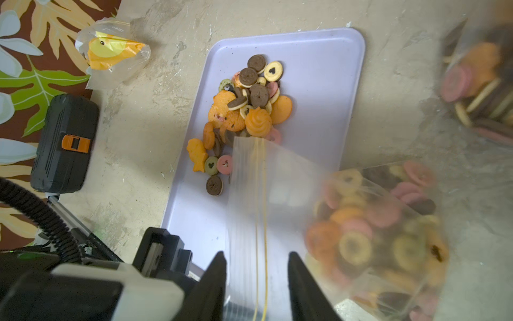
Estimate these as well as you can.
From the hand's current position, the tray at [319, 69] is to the right.
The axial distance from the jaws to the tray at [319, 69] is 228 mm.
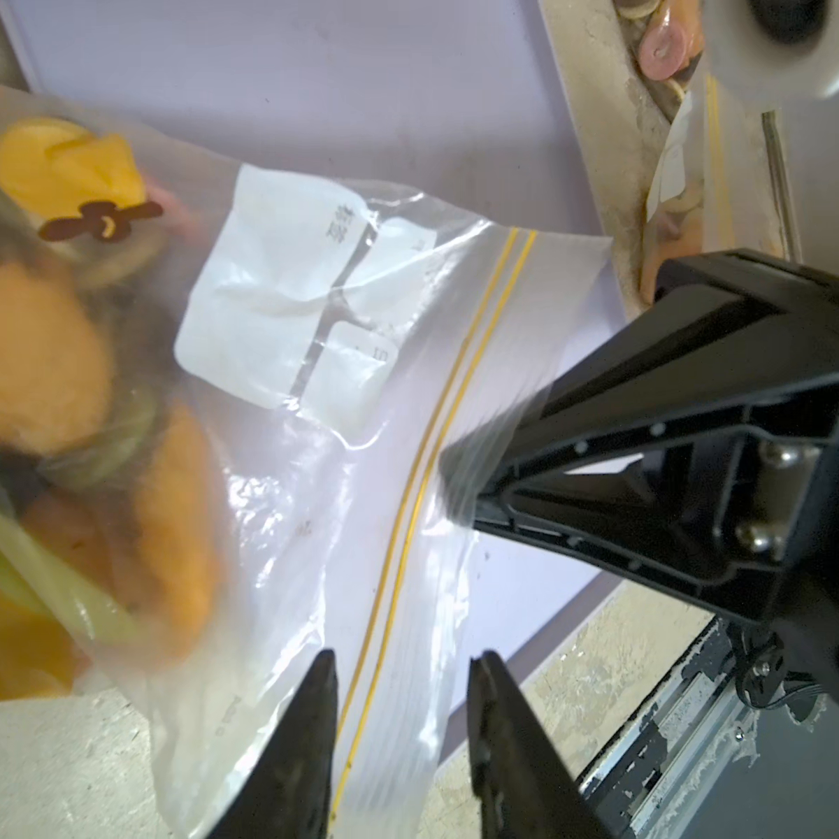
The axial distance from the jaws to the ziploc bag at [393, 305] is 39 mm.
